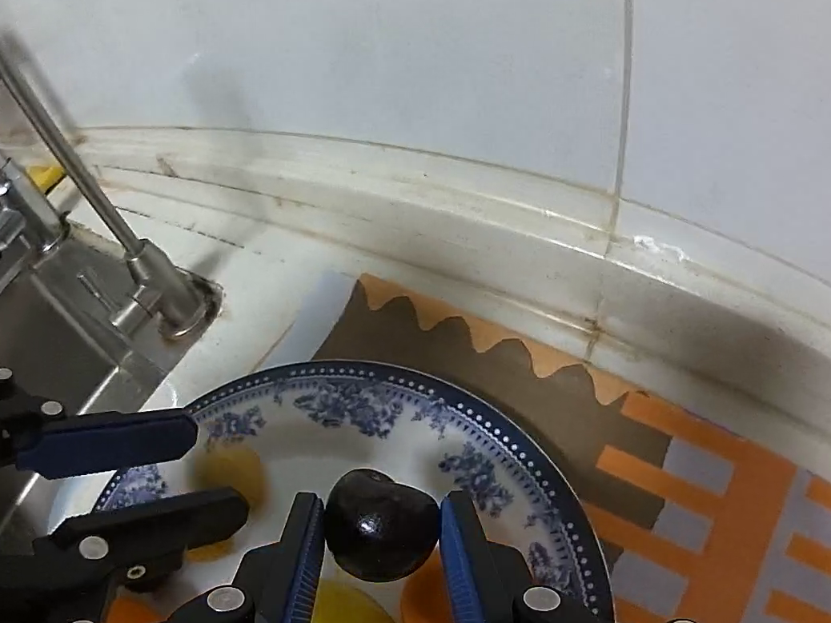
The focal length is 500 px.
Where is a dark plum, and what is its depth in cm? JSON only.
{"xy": [380, 525], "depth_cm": 11.5}
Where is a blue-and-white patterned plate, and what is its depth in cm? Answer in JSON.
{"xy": [343, 400], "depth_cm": 19.9}
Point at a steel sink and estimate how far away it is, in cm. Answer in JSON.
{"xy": [14, 320], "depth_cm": 36.9}
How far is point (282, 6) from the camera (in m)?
0.17
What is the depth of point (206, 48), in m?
0.21
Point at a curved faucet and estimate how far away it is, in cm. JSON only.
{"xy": [23, 94], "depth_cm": 14.9}
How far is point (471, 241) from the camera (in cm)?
20.8
